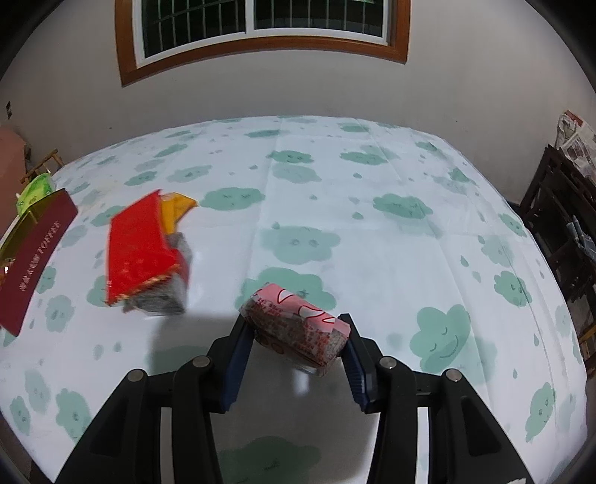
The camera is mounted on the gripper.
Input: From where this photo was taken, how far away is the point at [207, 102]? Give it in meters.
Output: 0.921 meters
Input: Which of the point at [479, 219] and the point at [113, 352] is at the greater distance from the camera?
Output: the point at [479, 219]
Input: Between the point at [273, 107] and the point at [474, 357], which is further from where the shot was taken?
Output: the point at [273, 107]
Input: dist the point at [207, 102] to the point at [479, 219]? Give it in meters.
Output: 1.232 meters
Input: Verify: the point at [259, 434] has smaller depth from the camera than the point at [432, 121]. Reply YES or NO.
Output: YES
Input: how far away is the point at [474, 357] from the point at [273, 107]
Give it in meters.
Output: 1.202 meters
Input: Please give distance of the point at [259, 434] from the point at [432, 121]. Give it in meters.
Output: 1.425 meters
